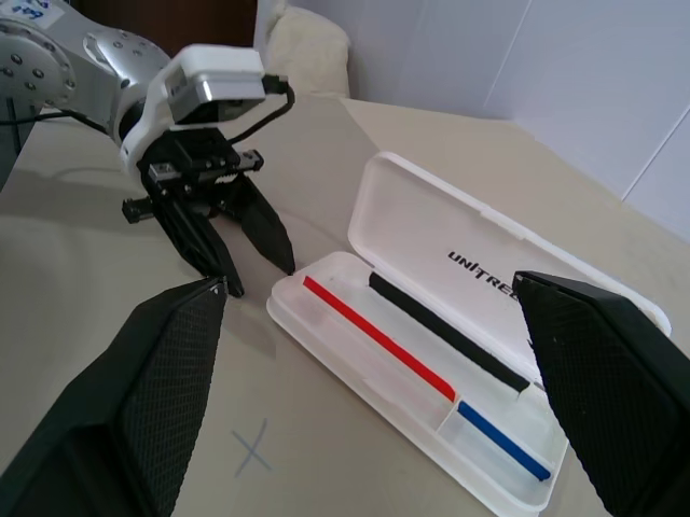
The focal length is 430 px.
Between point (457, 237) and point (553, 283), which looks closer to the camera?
point (553, 283)

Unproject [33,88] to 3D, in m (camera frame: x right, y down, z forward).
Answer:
(-0.190, -0.106, 0.258)

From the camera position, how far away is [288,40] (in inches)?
42.78

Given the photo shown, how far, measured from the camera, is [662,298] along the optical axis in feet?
1.41

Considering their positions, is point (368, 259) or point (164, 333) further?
point (368, 259)

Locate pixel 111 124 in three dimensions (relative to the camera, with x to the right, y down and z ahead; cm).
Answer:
(-14.8, -8.8, 27.1)

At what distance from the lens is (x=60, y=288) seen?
0.26 m

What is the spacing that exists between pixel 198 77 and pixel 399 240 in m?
0.17

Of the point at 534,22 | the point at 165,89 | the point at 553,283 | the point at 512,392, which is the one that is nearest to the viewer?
the point at 553,283

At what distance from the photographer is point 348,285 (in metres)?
0.32

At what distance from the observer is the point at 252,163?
284 millimetres

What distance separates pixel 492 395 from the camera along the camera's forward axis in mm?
269

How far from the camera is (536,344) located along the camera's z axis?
3.66 inches

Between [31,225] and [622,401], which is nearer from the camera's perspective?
[622,401]

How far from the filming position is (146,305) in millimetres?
78

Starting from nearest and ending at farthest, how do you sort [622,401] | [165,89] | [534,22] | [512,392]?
[622,401], [165,89], [512,392], [534,22]

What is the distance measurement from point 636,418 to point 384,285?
0.26 metres

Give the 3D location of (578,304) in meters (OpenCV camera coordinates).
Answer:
(0.044, 0.008, 0.077)

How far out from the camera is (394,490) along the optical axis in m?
0.21

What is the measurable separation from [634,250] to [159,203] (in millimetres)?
538

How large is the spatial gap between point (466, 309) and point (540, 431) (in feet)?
0.28

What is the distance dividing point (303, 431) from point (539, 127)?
74.4 cm

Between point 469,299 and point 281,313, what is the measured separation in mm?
125
